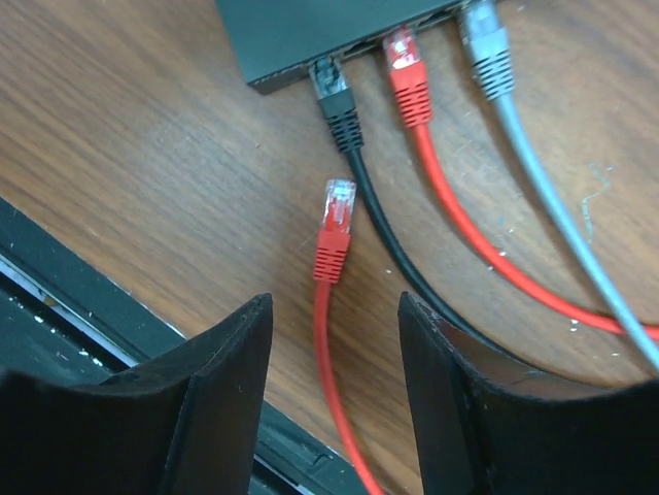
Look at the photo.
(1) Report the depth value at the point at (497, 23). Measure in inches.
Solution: 5.6
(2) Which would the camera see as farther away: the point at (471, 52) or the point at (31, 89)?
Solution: point at (31, 89)
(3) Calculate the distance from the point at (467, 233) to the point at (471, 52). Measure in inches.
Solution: 2.7
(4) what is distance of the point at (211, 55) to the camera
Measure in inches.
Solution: 6.5
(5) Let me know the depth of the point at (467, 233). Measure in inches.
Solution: 6.5
